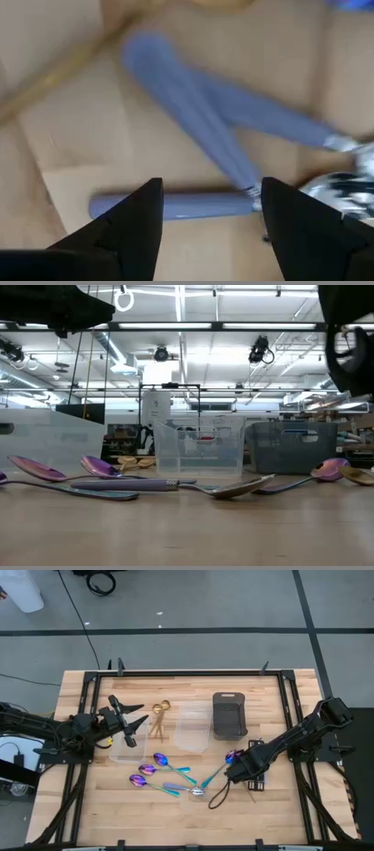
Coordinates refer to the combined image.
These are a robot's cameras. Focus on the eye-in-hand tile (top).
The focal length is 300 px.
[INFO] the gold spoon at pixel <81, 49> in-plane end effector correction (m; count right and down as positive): (-0.051, -0.048)
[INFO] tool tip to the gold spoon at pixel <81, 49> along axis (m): 0.020
